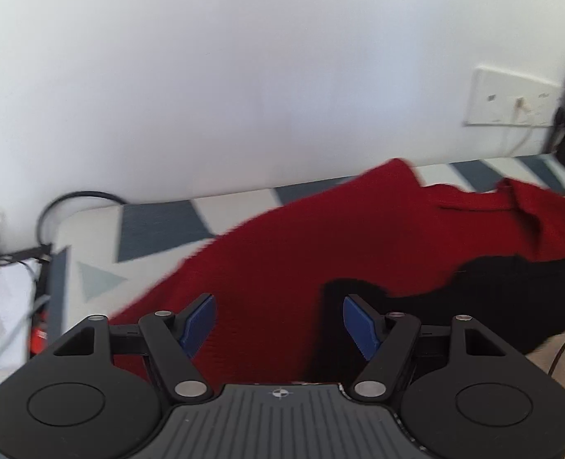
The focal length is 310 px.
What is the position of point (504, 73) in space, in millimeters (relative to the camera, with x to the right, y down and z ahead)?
(324, -228, 319)

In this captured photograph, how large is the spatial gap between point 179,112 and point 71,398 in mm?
284

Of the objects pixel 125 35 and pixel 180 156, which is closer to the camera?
pixel 125 35

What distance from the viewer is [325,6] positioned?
24.1 centimetres

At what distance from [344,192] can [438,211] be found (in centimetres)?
11.6

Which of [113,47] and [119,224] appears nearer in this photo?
[113,47]

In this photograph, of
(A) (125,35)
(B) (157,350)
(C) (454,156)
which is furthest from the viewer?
(C) (454,156)

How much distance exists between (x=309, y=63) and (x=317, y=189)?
0.476 feet

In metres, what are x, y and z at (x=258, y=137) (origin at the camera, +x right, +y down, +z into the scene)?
(-0.026, -0.099, 0.323)

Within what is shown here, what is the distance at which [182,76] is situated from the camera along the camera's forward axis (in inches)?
10.13

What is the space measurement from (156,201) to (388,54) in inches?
12.29

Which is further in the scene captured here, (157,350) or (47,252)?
(47,252)

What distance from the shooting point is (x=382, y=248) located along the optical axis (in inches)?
10.51

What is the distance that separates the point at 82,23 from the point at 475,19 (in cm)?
43.7

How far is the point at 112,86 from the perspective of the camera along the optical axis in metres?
0.241

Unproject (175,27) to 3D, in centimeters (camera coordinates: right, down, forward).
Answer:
(-9.7, -18.4, 22.4)

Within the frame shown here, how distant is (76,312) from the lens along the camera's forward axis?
0.240 meters

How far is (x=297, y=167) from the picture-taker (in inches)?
14.19

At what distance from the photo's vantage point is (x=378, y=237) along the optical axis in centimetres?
27.2

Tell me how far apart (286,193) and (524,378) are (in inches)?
12.44

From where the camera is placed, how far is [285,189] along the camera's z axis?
0.358 m

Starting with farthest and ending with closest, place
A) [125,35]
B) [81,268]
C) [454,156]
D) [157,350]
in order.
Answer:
[454,156]
[81,268]
[125,35]
[157,350]

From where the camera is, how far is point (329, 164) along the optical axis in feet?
1.209
